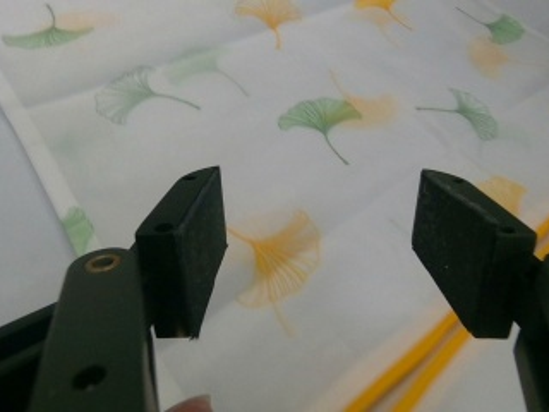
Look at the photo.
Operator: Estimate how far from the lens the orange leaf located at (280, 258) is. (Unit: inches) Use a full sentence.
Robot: The camera is separated from the orange leaf located at (280, 258) by 7 in.
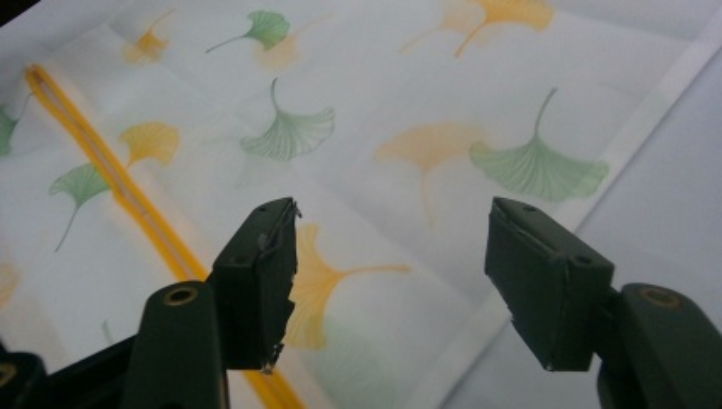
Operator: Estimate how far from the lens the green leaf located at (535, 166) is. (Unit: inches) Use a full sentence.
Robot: The camera is separated from the green leaf located at (535, 166) by 7 in.
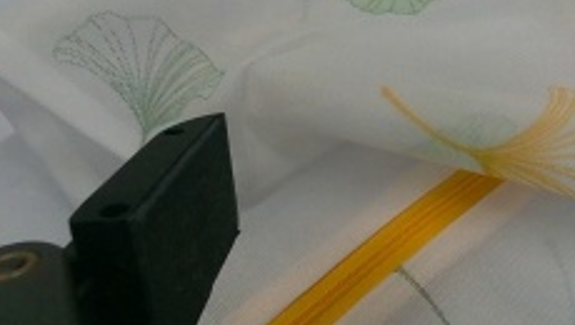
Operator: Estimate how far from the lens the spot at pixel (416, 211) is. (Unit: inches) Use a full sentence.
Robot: The camera is separated from the spot at pixel (416, 211) by 6 in.
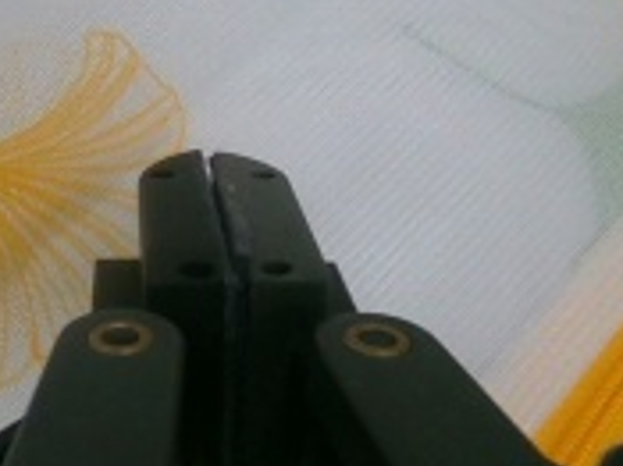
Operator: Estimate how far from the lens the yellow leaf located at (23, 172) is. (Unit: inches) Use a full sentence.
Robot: The camera is separated from the yellow leaf located at (23, 172) by 5 in.
